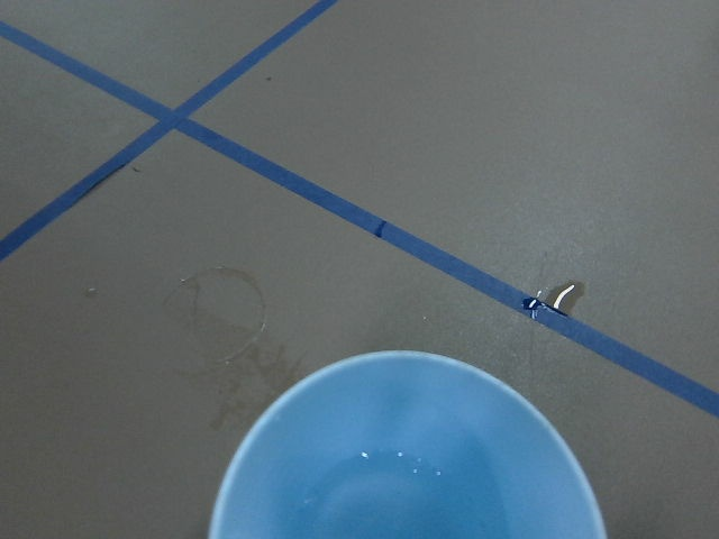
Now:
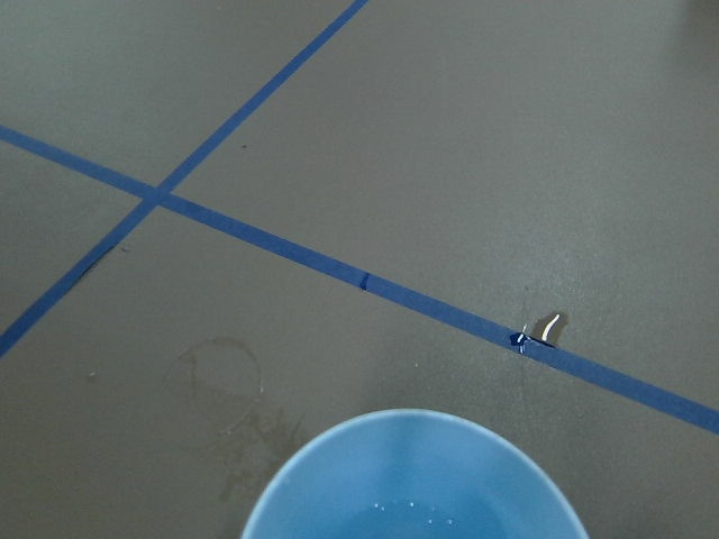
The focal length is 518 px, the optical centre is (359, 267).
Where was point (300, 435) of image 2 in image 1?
[299, 372]
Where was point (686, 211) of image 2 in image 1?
[718, 196]
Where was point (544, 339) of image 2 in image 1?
[556, 307]
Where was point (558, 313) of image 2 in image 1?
[574, 283]
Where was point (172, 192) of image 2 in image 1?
[190, 117]
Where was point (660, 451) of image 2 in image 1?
[662, 430]
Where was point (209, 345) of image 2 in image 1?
[215, 274]
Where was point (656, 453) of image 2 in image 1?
[658, 431]
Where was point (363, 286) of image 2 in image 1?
[378, 234]
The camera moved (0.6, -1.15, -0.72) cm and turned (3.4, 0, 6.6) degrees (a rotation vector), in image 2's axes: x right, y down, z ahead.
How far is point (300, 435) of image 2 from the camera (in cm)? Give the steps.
Same point in image 1: (299, 372)
Lens distortion: small
Without the rotation = (299, 372) rotated by (-3.4, 0, -6.6) degrees = (313, 411)
Disparity in y = 411 - 435 = -24 px
Pixels from centre = 411 - 267 = 144 px
Depth = (focal length × move down - pixels from centre × move ahead) / disparity = (518 × (-1.15) - 144 × (-0.72)) / (-24) = (-595.7 - (-103.68)) / (-24) = -492.02 / (-24) = 20.5 cm
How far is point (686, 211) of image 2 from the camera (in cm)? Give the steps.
Same point in image 1: (718, 196)
Lens distortion: small
Without the rotation = (718, 196) rotated by (-3.4, 0, -6.6) degrees = (706, 187)
Disparity in y = 187 - 211 = -24 px
Pixels from centre = 187 - 267 = -80 px
Depth = (focal length × move down - pixels from centre × move ahead) / disparity = (518 × (-1.15) - (-80) × (-0.72)) / (-24) = (-595.7 - 57.6) / (-24) = -653.3 / (-24) = 27.2 cm
